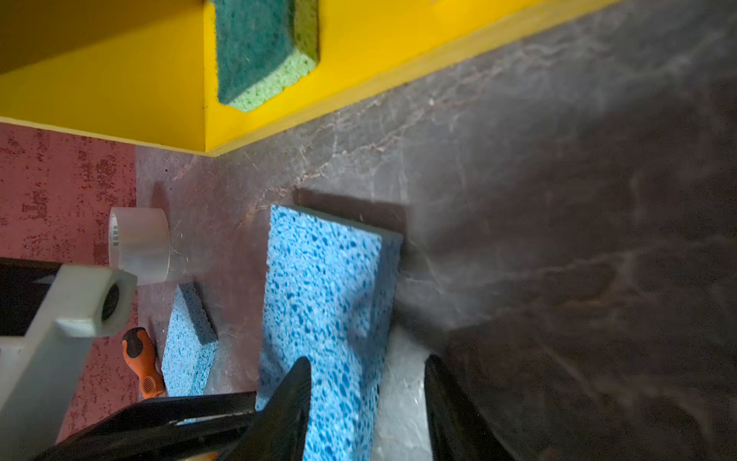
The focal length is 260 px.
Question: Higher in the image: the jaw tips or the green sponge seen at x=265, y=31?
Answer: The green sponge seen at x=265, y=31

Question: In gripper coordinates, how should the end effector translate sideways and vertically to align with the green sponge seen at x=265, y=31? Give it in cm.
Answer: Left 4.2 centimeters and up 10.8 centimeters

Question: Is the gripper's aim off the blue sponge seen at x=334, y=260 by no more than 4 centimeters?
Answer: Yes

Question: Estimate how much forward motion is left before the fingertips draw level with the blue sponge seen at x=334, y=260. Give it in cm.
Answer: About 3.1 centimeters

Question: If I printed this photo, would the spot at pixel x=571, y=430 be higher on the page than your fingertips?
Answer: No

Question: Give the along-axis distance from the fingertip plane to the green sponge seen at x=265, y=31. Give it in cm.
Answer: About 7.9 centimeters

